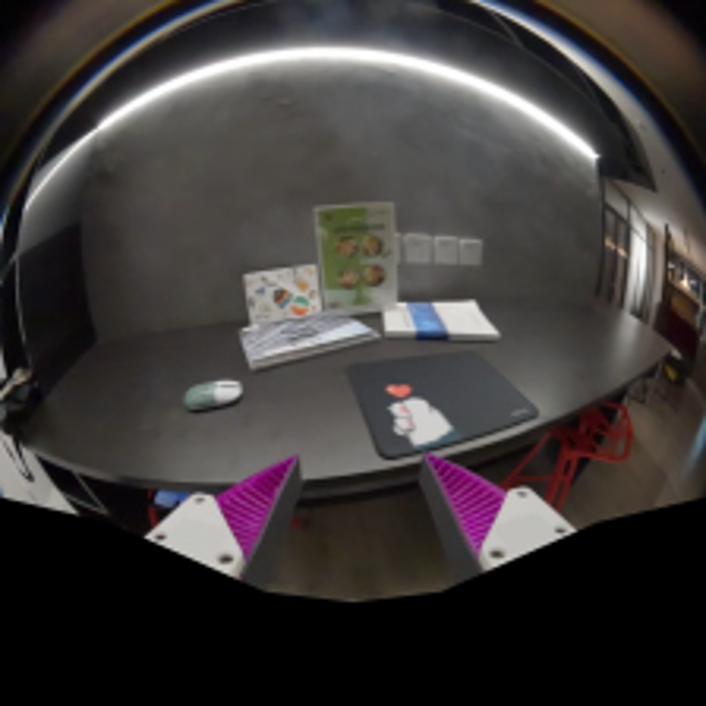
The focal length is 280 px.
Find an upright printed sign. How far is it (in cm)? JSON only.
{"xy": [357, 250], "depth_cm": 71.0}
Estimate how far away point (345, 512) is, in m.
1.205
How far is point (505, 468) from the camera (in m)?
1.341
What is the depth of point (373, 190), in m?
0.713
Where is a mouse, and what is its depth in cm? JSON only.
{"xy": [212, 395], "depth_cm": 41.4}
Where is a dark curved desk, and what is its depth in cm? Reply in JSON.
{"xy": [190, 442], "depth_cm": 33.9}
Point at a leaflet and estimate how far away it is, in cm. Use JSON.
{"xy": [285, 300], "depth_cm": 76.2}
